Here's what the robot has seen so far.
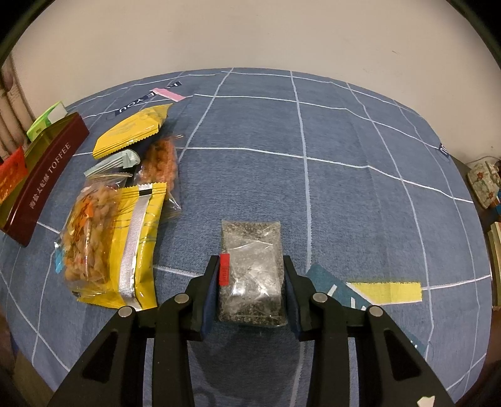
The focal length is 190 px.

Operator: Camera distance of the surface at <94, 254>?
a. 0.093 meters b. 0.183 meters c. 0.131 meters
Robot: a
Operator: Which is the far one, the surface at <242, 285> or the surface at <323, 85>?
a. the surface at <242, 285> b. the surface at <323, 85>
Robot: b
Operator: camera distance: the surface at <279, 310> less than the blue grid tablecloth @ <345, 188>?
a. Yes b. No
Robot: a
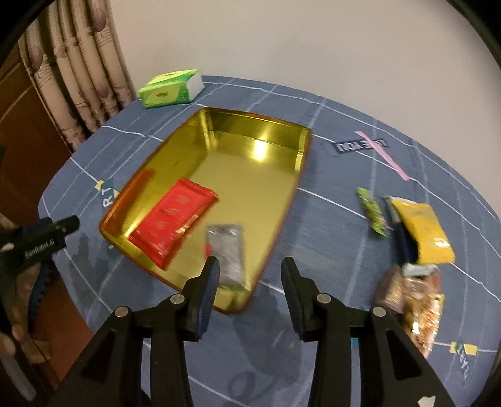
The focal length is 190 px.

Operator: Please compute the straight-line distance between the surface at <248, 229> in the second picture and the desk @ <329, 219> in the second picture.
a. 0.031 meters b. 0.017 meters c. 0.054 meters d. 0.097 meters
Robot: d
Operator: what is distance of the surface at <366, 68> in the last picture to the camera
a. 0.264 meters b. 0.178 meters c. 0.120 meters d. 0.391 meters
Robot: a
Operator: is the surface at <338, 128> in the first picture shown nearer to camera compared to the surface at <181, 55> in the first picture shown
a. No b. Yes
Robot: b
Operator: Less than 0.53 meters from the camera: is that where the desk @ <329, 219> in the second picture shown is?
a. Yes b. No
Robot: a
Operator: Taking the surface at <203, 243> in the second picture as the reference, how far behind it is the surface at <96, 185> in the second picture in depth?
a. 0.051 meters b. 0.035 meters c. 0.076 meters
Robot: a
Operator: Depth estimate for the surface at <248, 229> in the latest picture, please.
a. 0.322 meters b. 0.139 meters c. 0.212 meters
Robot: c
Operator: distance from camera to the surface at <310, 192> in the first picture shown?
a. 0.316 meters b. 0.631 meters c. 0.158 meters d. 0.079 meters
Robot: c
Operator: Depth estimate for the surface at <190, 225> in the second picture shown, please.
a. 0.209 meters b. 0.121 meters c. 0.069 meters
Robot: a
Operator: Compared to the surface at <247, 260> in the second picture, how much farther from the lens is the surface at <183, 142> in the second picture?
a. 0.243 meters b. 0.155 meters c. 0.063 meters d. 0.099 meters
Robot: c
